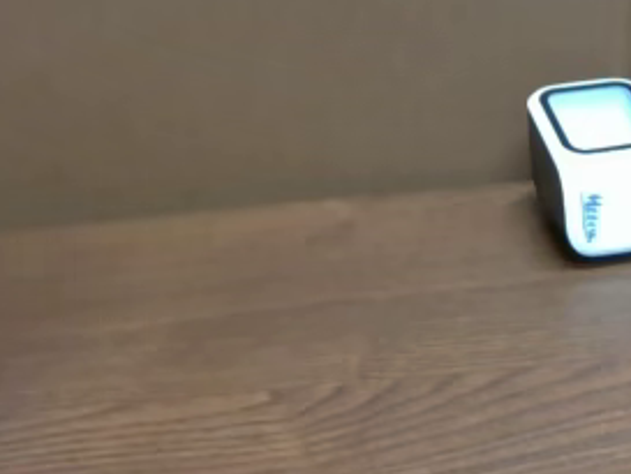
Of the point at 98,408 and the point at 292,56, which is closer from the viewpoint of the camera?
the point at 98,408

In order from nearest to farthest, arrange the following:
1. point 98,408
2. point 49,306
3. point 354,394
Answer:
1. point 354,394
2. point 98,408
3. point 49,306

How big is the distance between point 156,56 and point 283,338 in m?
0.28

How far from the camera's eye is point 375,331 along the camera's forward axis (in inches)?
17.48

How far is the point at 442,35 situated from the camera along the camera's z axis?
1.895 ft

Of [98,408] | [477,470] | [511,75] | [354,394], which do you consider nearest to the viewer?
[477,470]

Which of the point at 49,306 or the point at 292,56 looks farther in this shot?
the point at 292,56

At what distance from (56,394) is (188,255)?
0.16m

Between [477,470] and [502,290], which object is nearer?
[477,470]

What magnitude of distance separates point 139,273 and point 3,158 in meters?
0.21

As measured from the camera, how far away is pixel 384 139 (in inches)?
24.53

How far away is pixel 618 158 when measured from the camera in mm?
450

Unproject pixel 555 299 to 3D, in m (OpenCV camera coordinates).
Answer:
(0.146, 0.037, 0.440)

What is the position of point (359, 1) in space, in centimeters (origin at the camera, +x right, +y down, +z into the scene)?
(3.5, -17.6, 57.8)

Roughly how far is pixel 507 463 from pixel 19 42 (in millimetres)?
508

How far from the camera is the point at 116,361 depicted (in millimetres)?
463

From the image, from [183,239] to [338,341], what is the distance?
20.7cm

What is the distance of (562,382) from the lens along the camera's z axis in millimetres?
369

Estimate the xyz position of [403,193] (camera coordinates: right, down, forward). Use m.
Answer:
(0.074, -0.036, 0.622)

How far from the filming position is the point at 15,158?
2.257ft

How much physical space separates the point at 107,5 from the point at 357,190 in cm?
23.4

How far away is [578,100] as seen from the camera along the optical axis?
50.5cm

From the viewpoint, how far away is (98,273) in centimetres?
57.4
